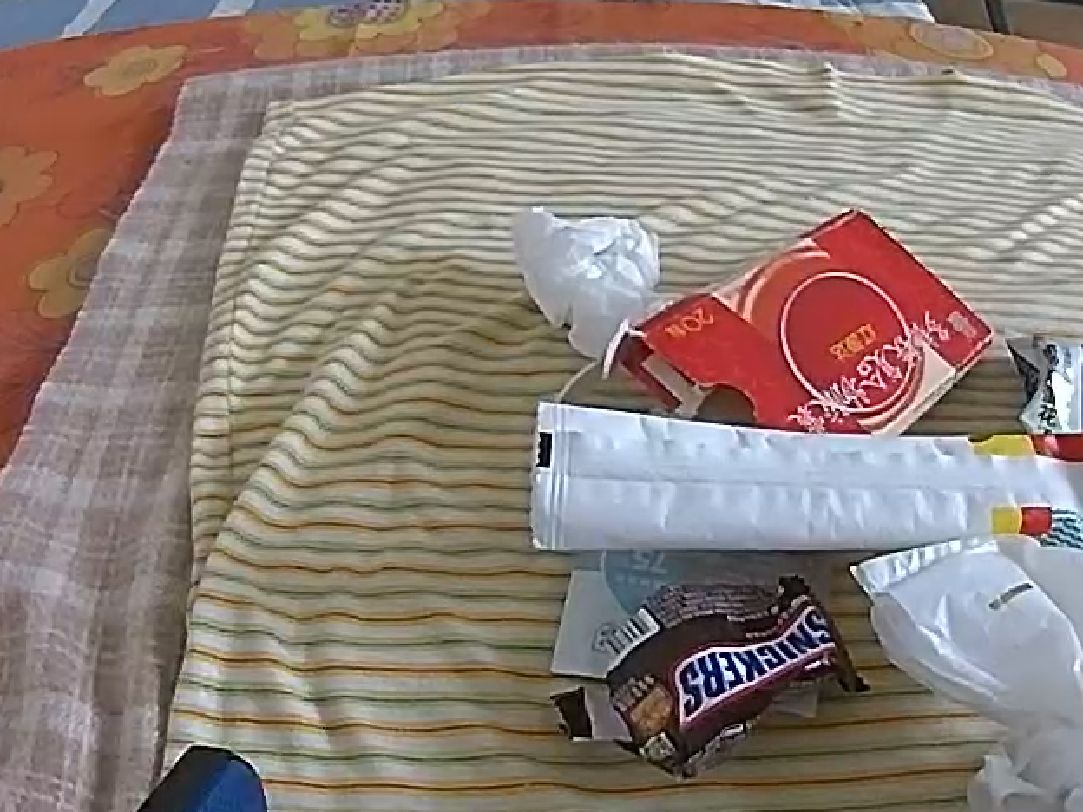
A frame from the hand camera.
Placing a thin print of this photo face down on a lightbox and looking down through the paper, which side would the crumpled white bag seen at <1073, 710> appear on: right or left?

left

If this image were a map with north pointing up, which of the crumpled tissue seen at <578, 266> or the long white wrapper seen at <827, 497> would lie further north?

the crumpled tissue

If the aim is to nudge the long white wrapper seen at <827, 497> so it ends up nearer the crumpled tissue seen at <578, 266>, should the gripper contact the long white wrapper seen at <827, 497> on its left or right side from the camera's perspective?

right

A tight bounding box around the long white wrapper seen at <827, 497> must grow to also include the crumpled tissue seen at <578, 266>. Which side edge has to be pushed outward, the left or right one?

left

